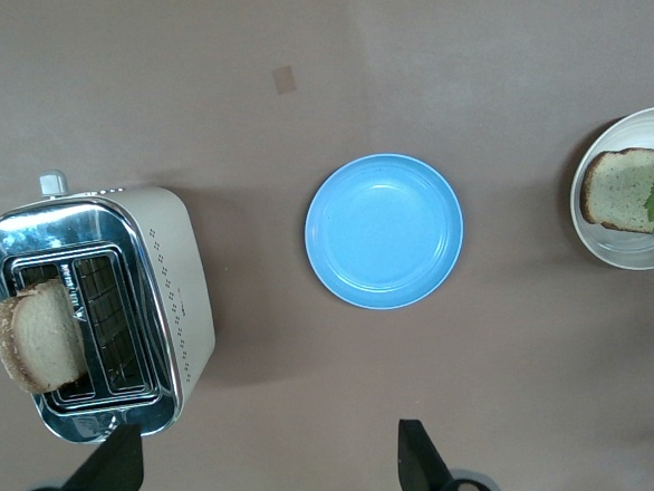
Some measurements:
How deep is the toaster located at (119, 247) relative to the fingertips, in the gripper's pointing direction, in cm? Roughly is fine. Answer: 23 cm
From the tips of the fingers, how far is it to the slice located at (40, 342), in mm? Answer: 321 mm
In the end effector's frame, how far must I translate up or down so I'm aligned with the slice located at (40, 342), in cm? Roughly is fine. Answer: 3 cm down
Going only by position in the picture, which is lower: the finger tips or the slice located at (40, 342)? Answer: The finger tips
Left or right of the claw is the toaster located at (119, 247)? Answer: Left
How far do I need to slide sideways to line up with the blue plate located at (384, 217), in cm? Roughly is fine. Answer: 12 cm right
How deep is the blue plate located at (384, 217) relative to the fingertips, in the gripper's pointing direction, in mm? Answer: 401 mm
